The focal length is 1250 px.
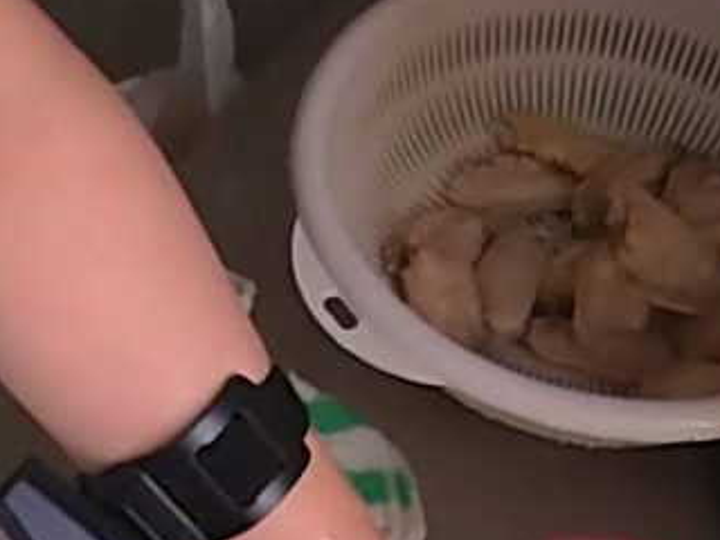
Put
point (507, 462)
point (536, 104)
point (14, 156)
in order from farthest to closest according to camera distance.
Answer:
point (536, 104) > point (507, 462) > point (14, 156)

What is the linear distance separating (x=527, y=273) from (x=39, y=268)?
30.5cm

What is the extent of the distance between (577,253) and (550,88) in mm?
113

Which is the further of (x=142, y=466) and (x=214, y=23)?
(x=214, y=23)

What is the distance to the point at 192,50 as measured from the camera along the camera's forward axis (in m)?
0.684

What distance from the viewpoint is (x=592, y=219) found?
623 millimetres

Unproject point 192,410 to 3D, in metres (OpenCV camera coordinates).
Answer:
(-0.049, 0.041, 0.371)

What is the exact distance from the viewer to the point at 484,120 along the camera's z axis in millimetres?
663

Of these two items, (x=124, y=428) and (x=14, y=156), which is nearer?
(x=14, y=156)

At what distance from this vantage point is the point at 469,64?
0.644 metres

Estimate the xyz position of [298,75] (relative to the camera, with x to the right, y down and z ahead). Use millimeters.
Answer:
(-48, -151, 971)

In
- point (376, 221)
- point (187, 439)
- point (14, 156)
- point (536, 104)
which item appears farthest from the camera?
point (536, 104)

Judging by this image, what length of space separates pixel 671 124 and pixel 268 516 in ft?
1.206

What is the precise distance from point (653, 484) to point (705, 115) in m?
0.208

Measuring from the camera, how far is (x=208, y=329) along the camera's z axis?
368 millimetres

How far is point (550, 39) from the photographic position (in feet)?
2.139

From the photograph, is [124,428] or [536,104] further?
[536,104]

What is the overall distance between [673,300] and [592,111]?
5.42 inches

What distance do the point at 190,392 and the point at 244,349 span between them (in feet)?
0.066

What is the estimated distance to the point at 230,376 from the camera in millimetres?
374

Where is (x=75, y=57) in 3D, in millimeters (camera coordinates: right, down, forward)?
(-81, -61, 359)

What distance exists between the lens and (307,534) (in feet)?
1.247

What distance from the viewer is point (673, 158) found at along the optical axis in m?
0.633
